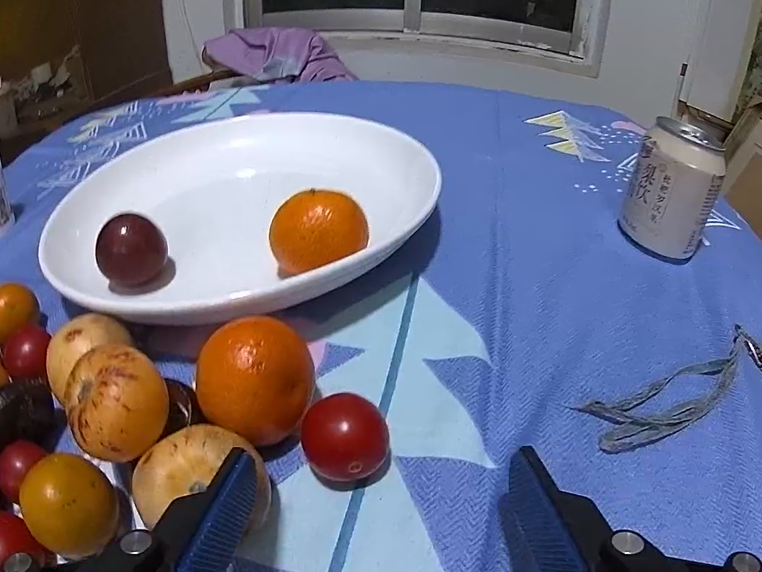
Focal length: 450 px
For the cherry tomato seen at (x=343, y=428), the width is 2.9 cm.
